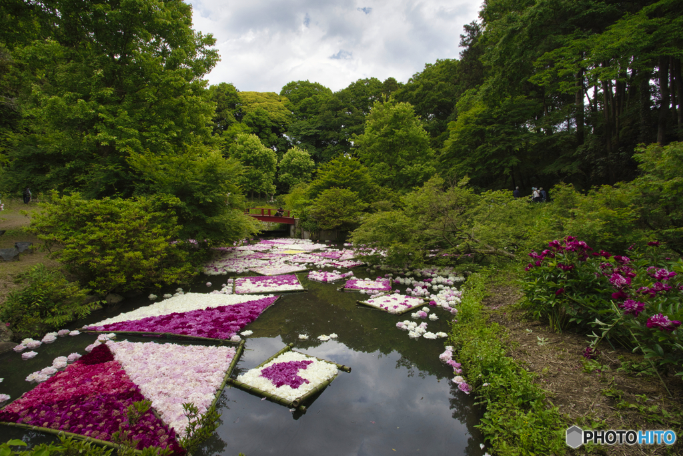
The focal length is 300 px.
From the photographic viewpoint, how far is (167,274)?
296 inches

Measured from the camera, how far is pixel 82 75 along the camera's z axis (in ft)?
33.1

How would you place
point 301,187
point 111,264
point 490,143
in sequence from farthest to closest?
point 301,187 → point 490,143 → point 111,264

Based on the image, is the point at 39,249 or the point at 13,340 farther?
the point at 39,249

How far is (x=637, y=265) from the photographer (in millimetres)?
3732

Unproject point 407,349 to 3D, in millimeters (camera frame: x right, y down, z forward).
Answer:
(1104, 2019, 4910)

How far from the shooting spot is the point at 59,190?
10414mm

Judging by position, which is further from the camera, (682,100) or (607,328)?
(682,100)

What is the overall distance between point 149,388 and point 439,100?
1261 inches

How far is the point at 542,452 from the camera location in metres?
2.37

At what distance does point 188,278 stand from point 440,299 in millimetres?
7203

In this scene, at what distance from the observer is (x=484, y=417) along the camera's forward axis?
9.97 feet

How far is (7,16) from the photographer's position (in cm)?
920

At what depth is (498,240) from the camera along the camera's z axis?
335 inches

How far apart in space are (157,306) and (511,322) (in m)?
7.08

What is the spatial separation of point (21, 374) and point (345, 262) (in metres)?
8.94

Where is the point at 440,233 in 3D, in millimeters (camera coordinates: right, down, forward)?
(3216, 173, 9586)

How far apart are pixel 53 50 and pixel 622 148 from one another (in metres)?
23.0

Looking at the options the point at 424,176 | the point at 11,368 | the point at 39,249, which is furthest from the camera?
the point at 424,176

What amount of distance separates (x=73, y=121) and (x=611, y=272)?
14691mm

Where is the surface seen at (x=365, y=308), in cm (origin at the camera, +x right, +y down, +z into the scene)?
(54, 183, 675)

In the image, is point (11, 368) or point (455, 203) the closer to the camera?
point (11, 368)

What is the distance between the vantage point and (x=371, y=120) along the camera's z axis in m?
24.8
